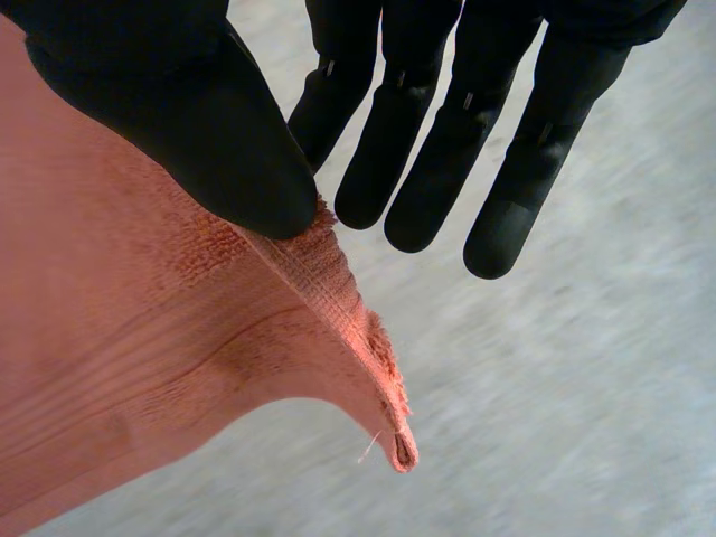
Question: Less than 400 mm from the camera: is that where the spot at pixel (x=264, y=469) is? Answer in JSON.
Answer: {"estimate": false}

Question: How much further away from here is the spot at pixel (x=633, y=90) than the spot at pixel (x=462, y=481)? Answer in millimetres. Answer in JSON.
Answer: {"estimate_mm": 129}

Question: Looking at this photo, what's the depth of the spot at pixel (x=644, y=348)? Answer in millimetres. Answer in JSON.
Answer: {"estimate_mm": 727}

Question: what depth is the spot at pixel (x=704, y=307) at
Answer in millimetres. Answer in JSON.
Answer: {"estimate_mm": 773}

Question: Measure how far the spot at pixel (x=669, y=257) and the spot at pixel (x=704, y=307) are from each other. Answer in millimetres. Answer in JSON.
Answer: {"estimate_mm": 118}

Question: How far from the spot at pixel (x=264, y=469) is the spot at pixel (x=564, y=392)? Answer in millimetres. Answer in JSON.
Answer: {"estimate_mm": 458}

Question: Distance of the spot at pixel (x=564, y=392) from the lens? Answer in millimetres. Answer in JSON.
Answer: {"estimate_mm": 674}

